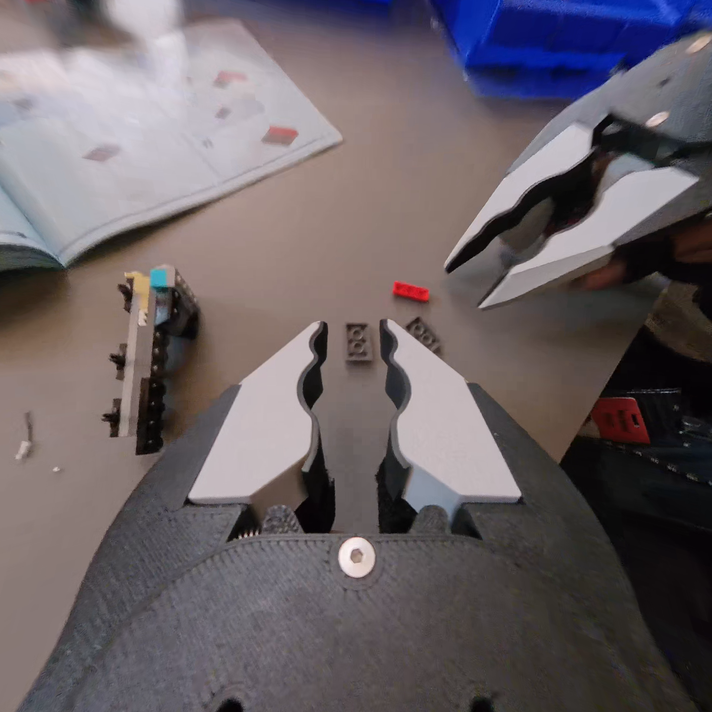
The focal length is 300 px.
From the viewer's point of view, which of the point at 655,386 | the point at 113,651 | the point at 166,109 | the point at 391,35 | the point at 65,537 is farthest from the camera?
the point at 391,35

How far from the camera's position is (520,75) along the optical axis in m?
0.287

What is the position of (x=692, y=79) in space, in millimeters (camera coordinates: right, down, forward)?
(158, -130, 140)

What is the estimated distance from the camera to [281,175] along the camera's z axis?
20.1cm

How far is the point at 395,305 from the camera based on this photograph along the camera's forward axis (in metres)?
0.193

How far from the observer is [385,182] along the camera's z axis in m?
0.219

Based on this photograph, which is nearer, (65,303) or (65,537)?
(65,537)

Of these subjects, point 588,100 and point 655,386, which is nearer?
point 588,100

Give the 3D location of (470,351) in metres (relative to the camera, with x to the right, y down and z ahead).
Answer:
(0.075, -0.003, 0.196)

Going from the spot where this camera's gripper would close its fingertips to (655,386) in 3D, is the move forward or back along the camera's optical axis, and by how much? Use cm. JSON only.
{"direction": "forward", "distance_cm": 8.3}

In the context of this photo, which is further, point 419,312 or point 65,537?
point 419,312

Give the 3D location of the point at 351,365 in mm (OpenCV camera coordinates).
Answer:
(-3, 5, 176)

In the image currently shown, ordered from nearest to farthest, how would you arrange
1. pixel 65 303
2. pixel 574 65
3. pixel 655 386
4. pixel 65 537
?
pixel 65 537
pixel 65 303
pixel 655 386
pixel 574 65

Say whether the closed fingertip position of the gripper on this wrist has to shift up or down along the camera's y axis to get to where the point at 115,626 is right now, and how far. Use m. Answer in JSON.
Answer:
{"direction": "down", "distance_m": 0.058}

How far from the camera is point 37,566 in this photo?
0.402 feet

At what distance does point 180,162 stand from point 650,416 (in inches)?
14.19

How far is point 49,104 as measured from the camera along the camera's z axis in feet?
0.560

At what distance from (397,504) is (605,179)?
216 millimetres

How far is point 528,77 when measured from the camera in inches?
11.39

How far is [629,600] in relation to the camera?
1.91 inches

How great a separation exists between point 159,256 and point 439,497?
0.187m

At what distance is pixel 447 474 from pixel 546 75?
1.366 feet

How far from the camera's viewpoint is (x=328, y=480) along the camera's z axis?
0.155 metres

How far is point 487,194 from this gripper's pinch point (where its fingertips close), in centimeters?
17.7

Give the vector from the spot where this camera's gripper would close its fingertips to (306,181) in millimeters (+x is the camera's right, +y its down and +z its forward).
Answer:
(-34, -103, 52)

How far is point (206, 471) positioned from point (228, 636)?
34 mm

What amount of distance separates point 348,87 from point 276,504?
30.0 centimetres
